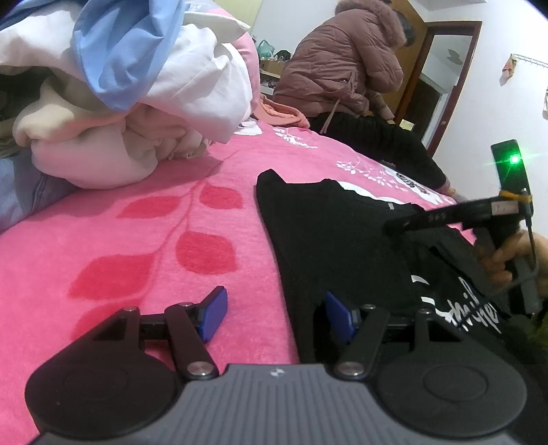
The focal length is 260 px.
Operator: From the camera, how far is the point at x=117, y=102?
Robot: 13.0 centimeters.
Operator: what is distance between the point at x=117, y=102 and the point at x=274, y=292
Robot: 16.9 centimeters.
Operator: How much farther from the viewer is the point at x=471, y=311 than the point at x=169, y=361?
Robot: 11.2 centimeters.
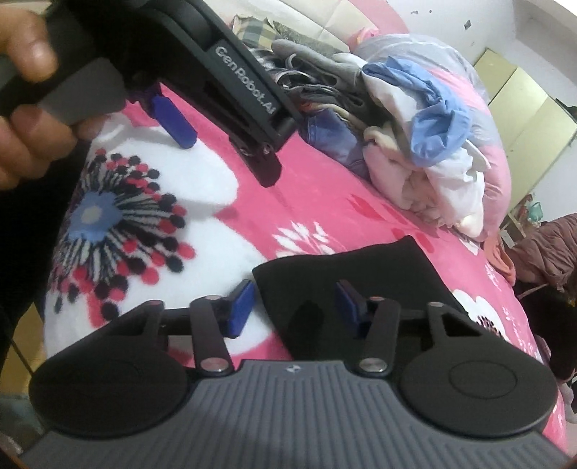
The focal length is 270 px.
Operator: From the camera, how far is the point at x=330, y=280?
Robot: 19.2 centimeters.
Operator: what is distance between the point at x=343, y=226 and the point at x=481, y=76
Robot: 219.4 centimeters.
Operator: How much farther from the viewer is the point at x=481, y=76 than the point at x=343, y=226?
Robot: 121.3 centimeters.
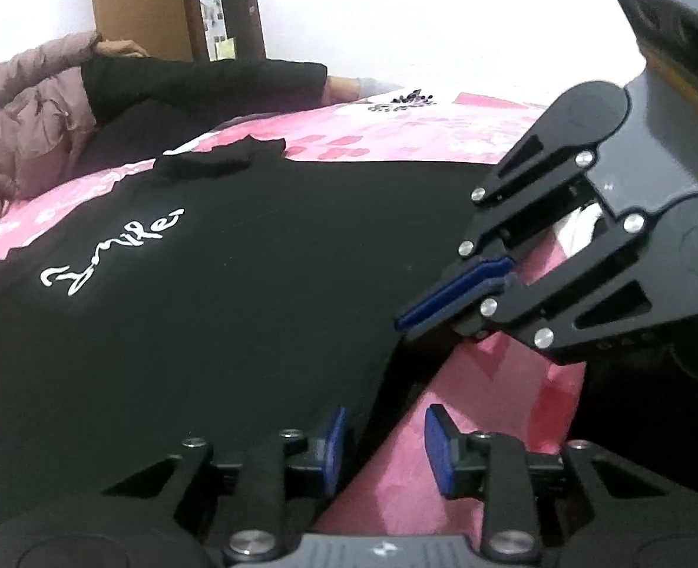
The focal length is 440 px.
Operator: From the camera, how far is the point at x=475, y=59?
Robot: 135.3 centimeters.
Operator: what is distance between the point at x=385, y=67 and the point at x=190, y=23
Robot: 146.6 centimeters.
Operator: How much farther from the viewer is the point at x=190, y=23 than the point at x=307, y=158?
Robot: 168.2 centimeters.
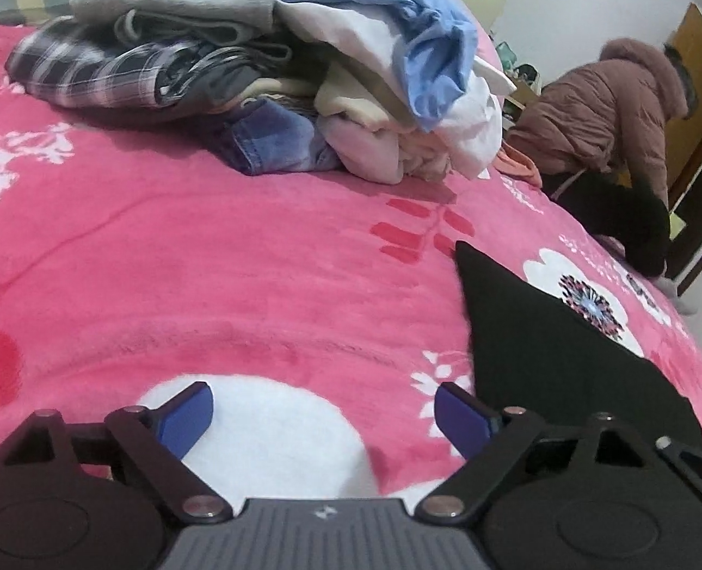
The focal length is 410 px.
Operator: From the camera, how far is the point at x=146, y=535?
Robot: 4.8 centimeters.
Operator: what is distance between the point at x=251, y=496 and the point at x=105, y=137
Robot: 28.0 centimeters.
Operator: How much farther from the viewer is the point at x=386, y=344 than the point at x=251, y=496?
Robot: 10.1 centimeters.
